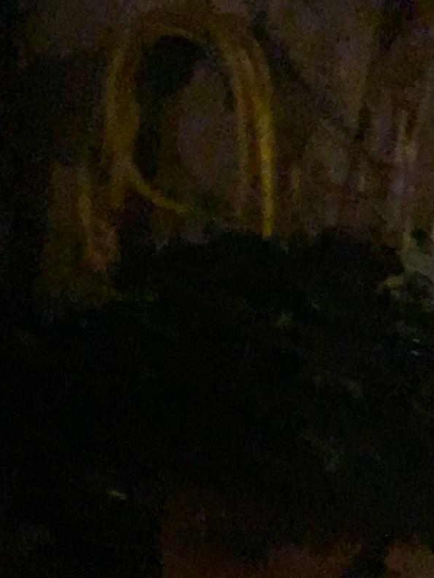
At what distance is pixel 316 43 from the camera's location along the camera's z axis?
6.65ft

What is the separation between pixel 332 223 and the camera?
2.13m

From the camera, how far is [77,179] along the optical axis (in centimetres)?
252

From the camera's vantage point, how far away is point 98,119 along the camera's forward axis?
2437 millimetres
